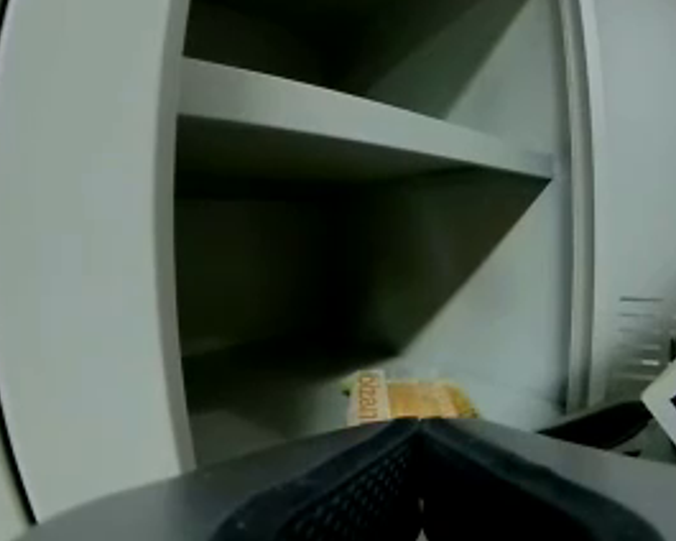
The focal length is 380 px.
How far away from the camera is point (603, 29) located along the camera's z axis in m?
0.196

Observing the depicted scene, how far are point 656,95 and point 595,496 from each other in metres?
0.256

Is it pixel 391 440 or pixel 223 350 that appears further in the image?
pixel 223 350

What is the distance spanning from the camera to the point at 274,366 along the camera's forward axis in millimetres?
436

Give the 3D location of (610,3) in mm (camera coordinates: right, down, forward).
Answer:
(185, -187, 188)

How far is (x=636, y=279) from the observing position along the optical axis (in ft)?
0.691

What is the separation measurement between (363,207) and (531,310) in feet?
0.827

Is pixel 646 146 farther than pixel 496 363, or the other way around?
pixel 496 363

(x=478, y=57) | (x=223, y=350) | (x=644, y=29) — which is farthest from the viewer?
(x=223, y=350)

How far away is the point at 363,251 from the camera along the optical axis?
488 millimetres

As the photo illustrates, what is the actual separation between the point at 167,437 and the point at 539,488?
75mm

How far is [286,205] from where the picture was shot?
50.9 cm

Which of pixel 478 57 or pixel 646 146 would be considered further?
pixel 478 57

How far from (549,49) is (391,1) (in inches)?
9.22

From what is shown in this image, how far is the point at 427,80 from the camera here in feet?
1.213

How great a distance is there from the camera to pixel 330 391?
1.204 feet

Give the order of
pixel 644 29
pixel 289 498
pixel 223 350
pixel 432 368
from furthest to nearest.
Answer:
pixel 223 350 → pixel 432 368 → pixel 644 29 → pixel 289 498

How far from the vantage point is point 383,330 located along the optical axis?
47.1cm

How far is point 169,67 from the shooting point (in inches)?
2.73

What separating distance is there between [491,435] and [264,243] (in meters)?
0.436

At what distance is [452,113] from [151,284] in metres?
0.351

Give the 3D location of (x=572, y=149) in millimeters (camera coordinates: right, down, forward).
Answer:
(168, -87, 236)

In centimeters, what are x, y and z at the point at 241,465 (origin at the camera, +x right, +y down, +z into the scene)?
(-2.4, 4.6, 8.9)
